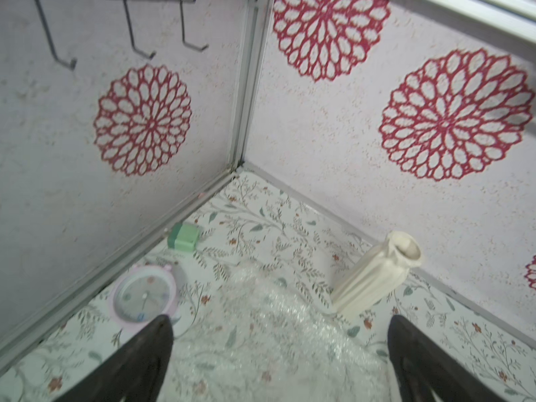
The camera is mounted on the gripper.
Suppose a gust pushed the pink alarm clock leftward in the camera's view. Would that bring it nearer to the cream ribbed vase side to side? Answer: No.
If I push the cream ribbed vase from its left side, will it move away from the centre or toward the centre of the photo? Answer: Away from the centre.
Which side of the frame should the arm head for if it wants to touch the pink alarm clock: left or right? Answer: Left.
